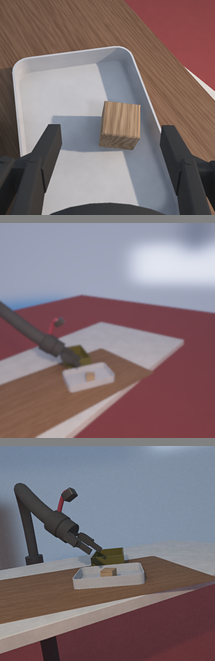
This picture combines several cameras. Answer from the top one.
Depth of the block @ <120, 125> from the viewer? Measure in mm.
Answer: Maybe 224mm.
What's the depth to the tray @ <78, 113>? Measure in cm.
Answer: It's about 26.4cm away.
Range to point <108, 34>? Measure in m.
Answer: About 0.328m.
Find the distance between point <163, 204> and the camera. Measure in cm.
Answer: Its depth is about 22.9cm.
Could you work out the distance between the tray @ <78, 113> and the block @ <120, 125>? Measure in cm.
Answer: It's about 5.9cm.
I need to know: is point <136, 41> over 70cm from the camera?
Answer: No.
